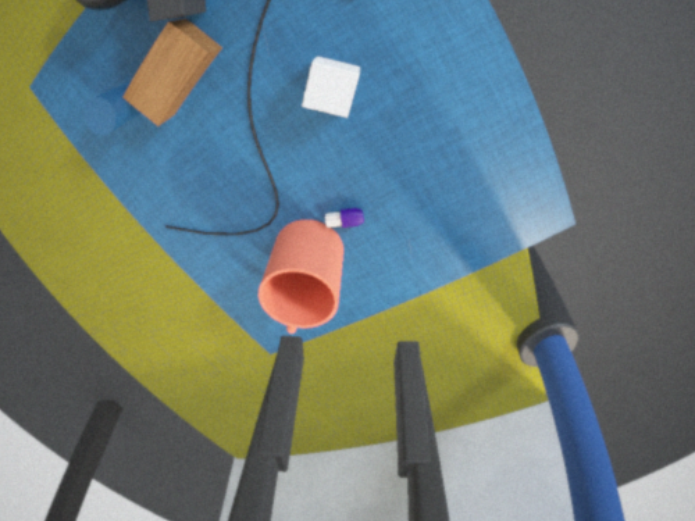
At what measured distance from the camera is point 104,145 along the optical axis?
349 mm

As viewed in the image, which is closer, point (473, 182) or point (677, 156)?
point (473, 182)

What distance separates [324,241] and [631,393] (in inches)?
91.23

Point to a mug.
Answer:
(302, 289)

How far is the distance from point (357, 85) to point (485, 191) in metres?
0.162

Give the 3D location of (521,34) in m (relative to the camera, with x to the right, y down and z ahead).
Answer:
(0.448, -0.566, 0.797)

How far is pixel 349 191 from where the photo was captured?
1.229ft

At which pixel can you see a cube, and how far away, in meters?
[331, 86], 0.279 meters

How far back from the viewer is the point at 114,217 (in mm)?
407

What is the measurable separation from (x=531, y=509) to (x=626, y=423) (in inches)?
90.34

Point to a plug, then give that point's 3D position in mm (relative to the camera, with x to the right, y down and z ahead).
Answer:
[345,218], at (-2, -41, 377)

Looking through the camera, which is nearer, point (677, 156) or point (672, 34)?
point (672, 34)

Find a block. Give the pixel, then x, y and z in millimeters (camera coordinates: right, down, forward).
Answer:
(171, 70), at (-145, -157, 272)

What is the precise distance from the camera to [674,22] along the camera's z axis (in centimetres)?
68.8

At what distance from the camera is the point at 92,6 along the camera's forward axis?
21.9 cm

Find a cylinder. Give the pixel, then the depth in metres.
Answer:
(109, 111), 0.274 metres

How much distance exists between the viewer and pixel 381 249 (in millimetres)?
415

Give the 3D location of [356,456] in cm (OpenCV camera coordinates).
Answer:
(1.9, 38.0, 68.9)

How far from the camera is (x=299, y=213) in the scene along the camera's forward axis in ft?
1.287

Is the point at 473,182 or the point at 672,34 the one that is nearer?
the point at 473,182

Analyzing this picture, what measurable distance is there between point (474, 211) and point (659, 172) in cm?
111.7

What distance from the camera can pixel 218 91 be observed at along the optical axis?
31.7 cm
